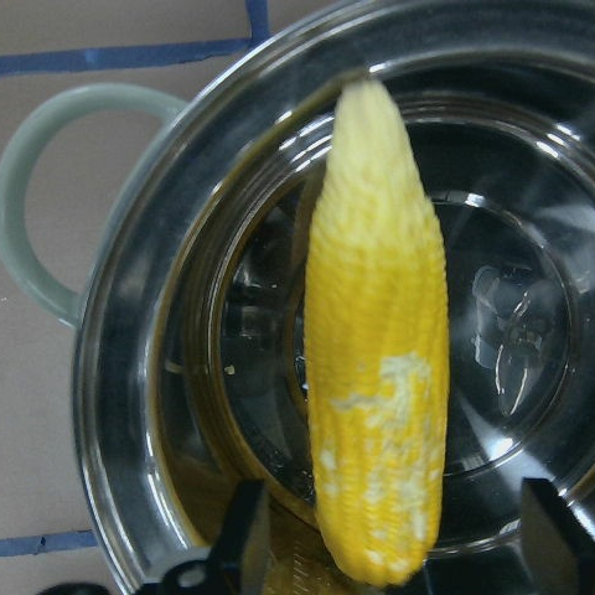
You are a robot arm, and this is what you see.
Measured from the fingertips, the corn at (374,275) is 0.065 m away.
